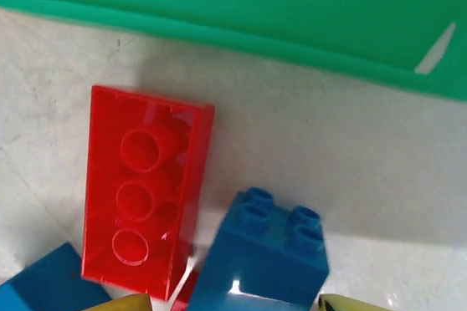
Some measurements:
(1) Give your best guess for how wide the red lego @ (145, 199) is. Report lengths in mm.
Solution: 36 mm
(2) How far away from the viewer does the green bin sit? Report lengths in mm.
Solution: 65 mm
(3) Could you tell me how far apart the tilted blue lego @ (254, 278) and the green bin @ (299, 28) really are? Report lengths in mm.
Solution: 64 mm
